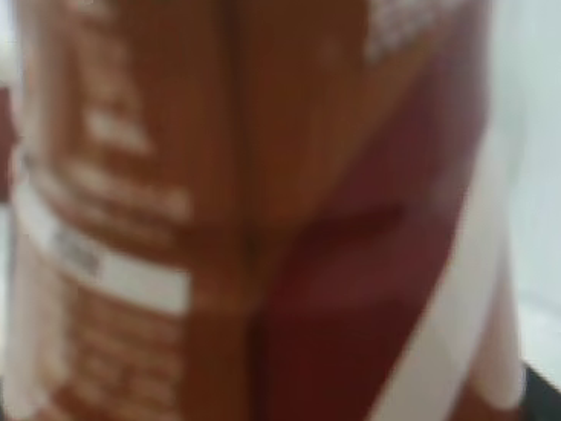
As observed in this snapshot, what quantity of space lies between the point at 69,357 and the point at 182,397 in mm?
11

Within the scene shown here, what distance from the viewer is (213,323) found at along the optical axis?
0.060 m

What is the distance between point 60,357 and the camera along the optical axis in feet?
0.212

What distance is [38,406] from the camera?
68 mm

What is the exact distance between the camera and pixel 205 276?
0.199 feet

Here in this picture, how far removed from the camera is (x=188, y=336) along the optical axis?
6.0 centimetres

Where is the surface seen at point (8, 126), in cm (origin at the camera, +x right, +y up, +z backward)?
(-19.0, 5.9, -52.8)

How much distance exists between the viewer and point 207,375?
6.1 centimetres

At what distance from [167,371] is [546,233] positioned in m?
0.440

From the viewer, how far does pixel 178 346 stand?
60mm

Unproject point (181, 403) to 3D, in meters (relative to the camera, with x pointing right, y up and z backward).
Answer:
(-0.008, -0.016, -0.061)

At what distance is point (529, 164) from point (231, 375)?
0.425 m

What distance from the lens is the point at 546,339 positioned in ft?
1.408

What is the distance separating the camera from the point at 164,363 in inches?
2.39

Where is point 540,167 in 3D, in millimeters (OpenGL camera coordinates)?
(155, 25, -452)
